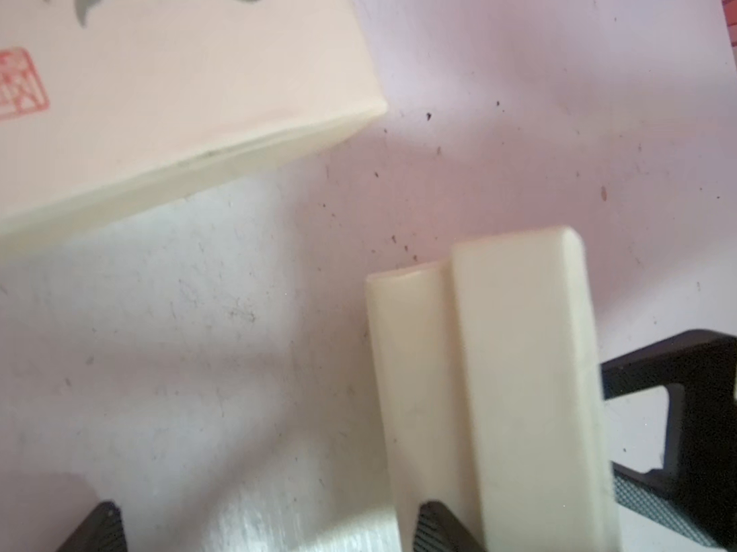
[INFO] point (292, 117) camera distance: 3.5 in
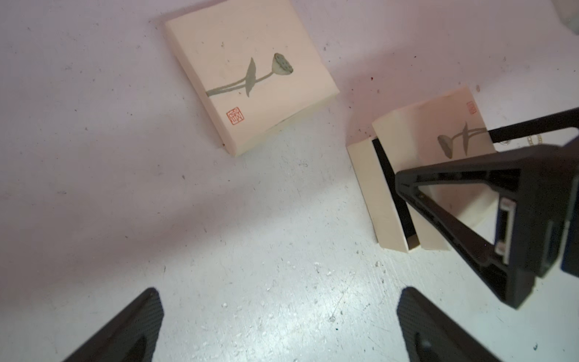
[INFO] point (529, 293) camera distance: 4.7 in
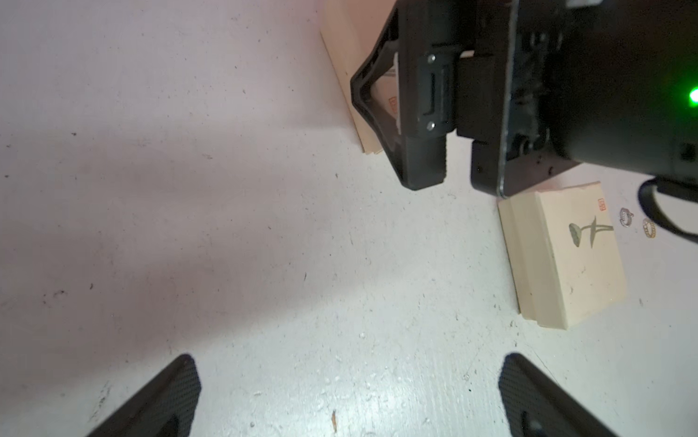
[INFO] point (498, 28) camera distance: 3.8 in
